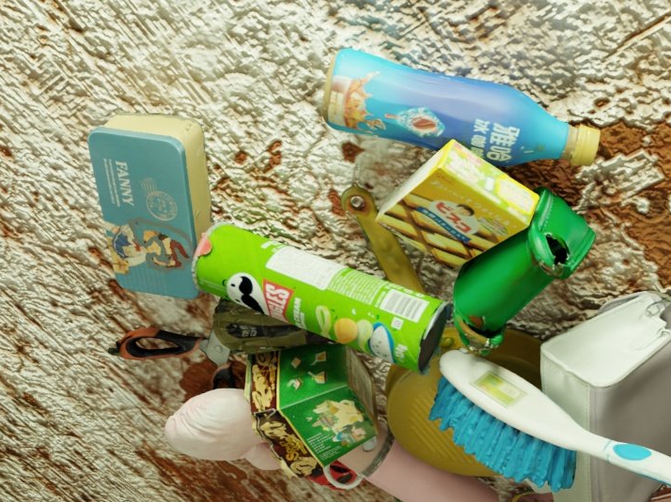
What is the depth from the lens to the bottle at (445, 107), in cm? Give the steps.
Edge pixels: (324, 86), (597, 150)
Actual size parallel to the image plane ≈ 22.4 cm
Size in the image = √((597 − 324)² + (150 − 86)²) = 280 px
Focal length ≈ 860 px
Distance from the camera = focal length × actual size ÷ size in the image = 860 × 22.4 ÷ 280 = 68.8 cm
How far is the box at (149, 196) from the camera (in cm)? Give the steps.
Edge pixels: (145, 114), (166, 296)
Actual size parallel to the image plane ≈ 16.9 cm
Size in the image = √((166 − 145)² + (296 − 114)²) = 183 px
Distance from the camera = focal length × actual size ÷ size in the image = 860 × 16.9 ÷ 183 = 79.4 cm
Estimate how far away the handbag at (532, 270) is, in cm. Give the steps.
Edge pixels: (577, 213), (458, 334)
Actual size parallel to the image plane ≈ 14.6 cm
Size in the image = √((577 − 458)² + (334 − 213)²) = 170 px
Distance from the camera = focal length × actual size ÷ size in the image = 860 × 14.6 ÷ 170 = 73.9 cm
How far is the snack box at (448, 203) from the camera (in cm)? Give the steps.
Edge pixels: (413, 172), (512, 235)
Actual size parallel to the image plane ≈ 9.8 cm
Size in the image = √((512 − 413)² + (235 − 172)²) = 117 px
Distance from the camera = focal length × actual size ÷ size in the image = 860 × 9.8 ÷ 117 = 72.0 cm
